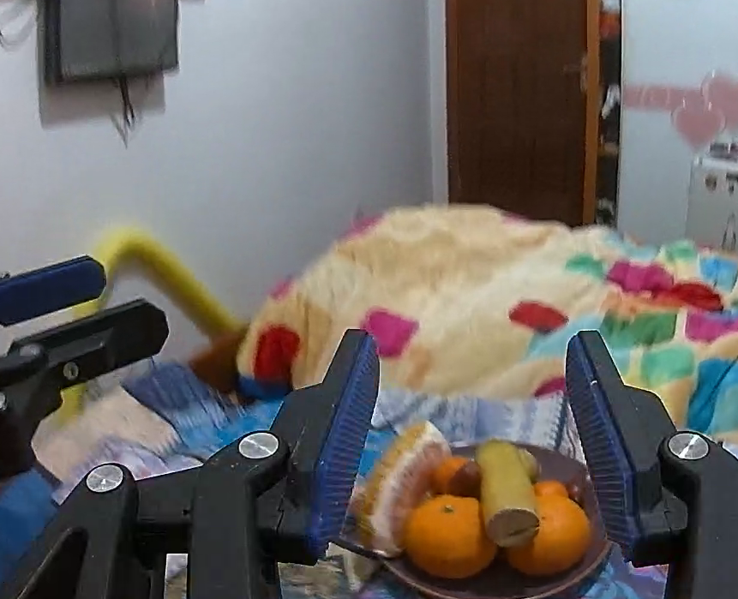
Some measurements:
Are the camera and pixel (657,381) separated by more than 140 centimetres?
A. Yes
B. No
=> B
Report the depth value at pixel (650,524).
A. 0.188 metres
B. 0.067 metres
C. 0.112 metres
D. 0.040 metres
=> B
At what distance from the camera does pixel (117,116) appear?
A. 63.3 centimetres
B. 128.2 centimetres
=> B
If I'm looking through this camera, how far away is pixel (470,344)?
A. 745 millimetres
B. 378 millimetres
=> A
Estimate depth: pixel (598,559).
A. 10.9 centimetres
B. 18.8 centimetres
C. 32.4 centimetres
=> C
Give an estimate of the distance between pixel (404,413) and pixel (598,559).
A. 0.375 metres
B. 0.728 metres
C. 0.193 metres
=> A
